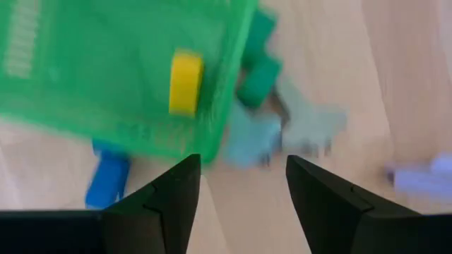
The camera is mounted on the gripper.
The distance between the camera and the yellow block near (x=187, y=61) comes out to 136 millimetres.
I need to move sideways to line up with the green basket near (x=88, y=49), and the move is 107 millimetres left.
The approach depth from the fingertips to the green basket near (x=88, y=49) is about 73 millimetres.
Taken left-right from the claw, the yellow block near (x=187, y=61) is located 33 millimetres left.
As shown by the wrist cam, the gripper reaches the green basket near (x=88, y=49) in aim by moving up.
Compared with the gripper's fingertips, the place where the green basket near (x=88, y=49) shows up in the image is higher.
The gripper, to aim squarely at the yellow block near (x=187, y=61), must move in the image up.
